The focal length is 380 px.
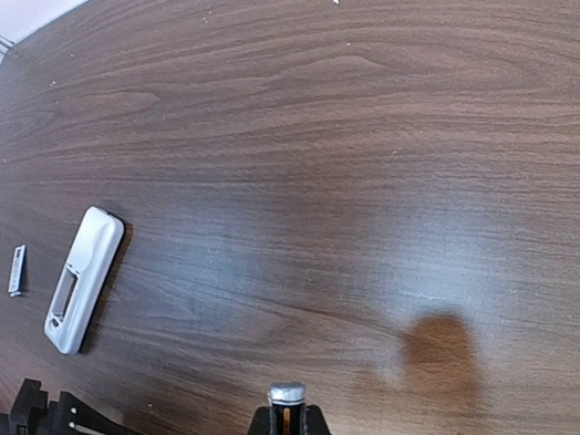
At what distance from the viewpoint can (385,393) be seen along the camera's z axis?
7.57 inches

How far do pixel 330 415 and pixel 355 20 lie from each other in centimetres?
28.3

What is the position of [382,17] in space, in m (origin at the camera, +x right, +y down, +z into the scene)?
(0.073, -0.157, 0.260)

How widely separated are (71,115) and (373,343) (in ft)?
1.362

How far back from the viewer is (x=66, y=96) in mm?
412

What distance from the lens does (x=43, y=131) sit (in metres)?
0.413

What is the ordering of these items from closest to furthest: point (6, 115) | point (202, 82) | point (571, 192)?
point (571, 192) → point (202, 82) → point (6, 115)

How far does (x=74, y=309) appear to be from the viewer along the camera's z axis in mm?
277

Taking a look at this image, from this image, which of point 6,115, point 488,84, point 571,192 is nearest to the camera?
point 571,192

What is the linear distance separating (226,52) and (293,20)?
0.066 meters

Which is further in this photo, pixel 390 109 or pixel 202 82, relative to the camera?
pixel 202 82

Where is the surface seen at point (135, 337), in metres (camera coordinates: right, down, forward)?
(-0.120, 0.093, 0.267)

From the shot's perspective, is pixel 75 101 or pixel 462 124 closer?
pixel 462 124

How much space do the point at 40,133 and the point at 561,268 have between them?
22.11 inches

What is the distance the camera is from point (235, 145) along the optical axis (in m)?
0.277

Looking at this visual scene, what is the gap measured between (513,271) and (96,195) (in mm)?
346

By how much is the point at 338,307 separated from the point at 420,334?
0.051 meters

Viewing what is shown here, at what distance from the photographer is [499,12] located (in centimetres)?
22.4

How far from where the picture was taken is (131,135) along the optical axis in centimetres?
33.0

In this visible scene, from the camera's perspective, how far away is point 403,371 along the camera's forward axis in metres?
0.192

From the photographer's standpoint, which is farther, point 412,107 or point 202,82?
point 202,82

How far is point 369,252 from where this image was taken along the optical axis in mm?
218

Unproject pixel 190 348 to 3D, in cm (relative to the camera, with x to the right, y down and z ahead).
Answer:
(-6.9, 9.1, 24.6)
